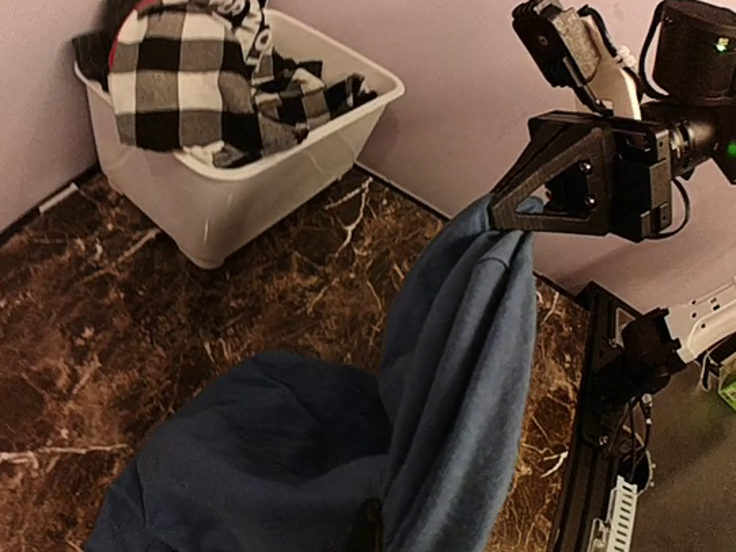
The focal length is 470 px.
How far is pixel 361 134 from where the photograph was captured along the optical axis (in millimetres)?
575

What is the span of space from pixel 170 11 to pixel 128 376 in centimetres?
35.5

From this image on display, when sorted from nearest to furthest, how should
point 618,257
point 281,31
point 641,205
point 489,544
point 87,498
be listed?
1. point 641,205
2. point 87,498
3. point 489,544
4. point 281,31
5. point 618,257

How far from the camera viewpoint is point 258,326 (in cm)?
49.1

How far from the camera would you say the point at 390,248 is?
63.1cm

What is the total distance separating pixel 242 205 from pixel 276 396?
18.3 centimetres

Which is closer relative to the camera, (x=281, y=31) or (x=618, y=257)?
(x=281, y=31)

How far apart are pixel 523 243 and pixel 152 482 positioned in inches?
12.95

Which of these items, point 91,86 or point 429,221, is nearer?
point 91,86

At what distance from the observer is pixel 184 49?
363 mm

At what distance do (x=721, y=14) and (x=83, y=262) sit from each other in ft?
2.036

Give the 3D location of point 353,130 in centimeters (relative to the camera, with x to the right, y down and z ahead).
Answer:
(-1.7, -17.3, 53.9)

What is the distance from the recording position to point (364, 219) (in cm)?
65.1

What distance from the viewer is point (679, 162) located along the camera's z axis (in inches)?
9.59

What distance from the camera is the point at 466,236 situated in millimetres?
239

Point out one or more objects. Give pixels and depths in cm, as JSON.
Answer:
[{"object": "white plastic tub", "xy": [261, 166], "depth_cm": 39.3}]

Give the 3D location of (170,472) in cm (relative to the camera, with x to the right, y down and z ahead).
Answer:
(-15.7, 15.6, 32.5)

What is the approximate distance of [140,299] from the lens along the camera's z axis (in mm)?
458
